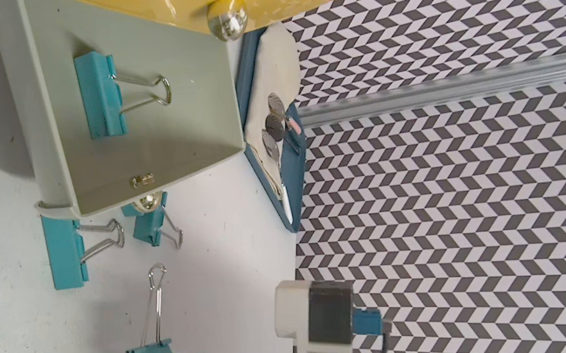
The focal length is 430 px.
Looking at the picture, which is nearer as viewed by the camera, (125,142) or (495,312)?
(125,142)

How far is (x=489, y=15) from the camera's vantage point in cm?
79.2

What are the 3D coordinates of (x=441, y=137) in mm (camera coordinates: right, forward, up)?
(284, 935, 61)

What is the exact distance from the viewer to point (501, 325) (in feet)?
2.652

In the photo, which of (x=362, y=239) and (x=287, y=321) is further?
(x=362, y=239)

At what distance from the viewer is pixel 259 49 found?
0.692m

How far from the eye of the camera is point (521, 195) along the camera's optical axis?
868mm

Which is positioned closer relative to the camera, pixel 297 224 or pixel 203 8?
pixel 203 8

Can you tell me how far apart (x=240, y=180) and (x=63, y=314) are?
387 mm

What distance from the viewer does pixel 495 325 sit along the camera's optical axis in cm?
81.0

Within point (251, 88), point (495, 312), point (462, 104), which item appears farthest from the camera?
point (462, 104)

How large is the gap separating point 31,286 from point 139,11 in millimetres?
175

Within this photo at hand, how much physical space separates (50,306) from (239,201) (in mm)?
379

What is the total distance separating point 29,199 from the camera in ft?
0.860

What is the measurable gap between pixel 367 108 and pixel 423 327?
0.412 meters

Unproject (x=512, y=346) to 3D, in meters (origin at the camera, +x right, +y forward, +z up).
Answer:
(0.367, 0.794, -0.272)

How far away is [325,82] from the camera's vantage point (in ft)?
3.009

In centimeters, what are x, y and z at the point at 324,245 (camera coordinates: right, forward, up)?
(7.7, 92.7, -13.9)

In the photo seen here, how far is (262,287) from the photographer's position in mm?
687

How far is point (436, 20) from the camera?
792 millimetres

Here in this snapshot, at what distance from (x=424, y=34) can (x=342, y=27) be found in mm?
134

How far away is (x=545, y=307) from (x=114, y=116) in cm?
77.4

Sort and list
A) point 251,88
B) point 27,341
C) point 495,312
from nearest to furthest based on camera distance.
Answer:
point 27,341, point 251,88, point 495,312
